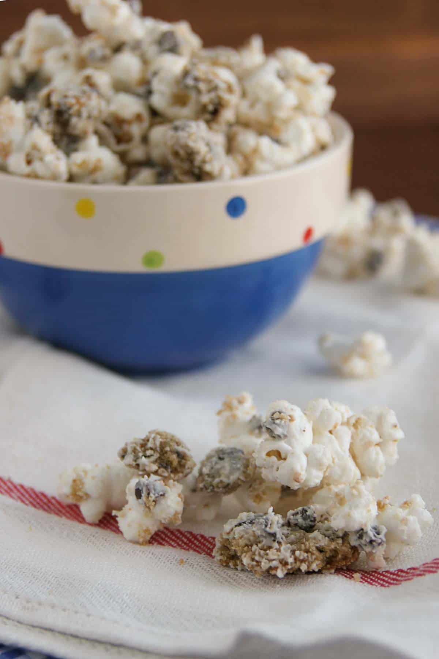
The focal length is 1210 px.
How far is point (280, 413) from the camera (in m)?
0.422
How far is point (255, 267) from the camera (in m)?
0.544
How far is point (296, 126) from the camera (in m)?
0.541
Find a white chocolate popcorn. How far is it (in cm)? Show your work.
Position in the image: (283, 543)
Opposite edges: (216, 542), (357, 549)
Apparent span = sqrt((357 - 216)**2 + (549 - 542)**2) = 141 px
Real span ~ 4.8 cm
Distance = focal length * real span / apparent span = 1210 * 4.8 / 141 = 41.2 cm
